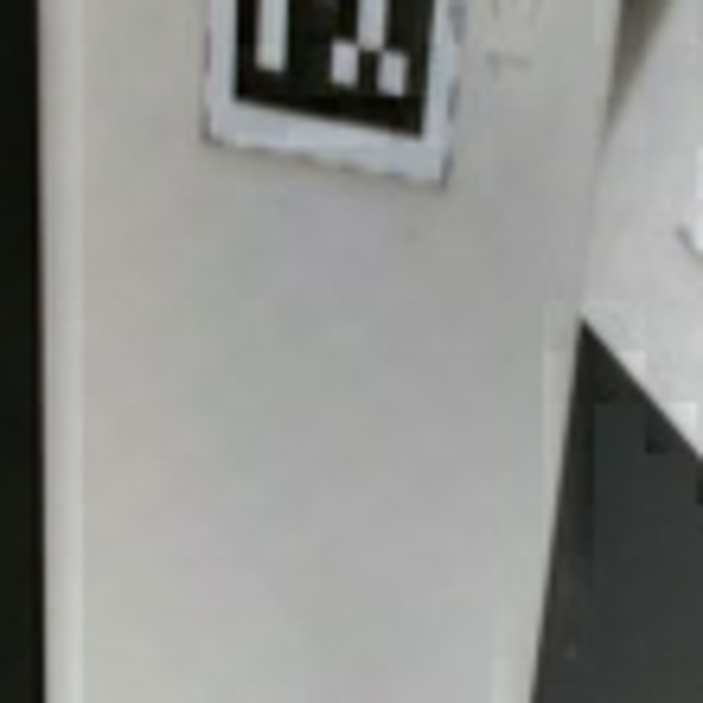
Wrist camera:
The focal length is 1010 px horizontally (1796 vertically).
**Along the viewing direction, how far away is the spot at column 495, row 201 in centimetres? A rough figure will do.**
11

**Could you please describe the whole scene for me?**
A pale, off-white flat surface fills most of this blurry close-up, with part of a black and white square-patterned marker on it at the top. A dark strip runs down the left edge. On the right there is a dark grey area below a lighter, whitish one.

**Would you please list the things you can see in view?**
Pale flat panel, black-and-white marker, dark areas, whitish surface

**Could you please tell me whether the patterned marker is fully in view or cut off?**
It is cut off by the top edge of the photo.

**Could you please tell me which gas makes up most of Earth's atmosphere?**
Nitrogen

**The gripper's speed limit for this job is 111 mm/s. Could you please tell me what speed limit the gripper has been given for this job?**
The gripper's speed limit is 111 mm/s.

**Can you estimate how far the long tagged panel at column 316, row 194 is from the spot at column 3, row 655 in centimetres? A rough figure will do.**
8

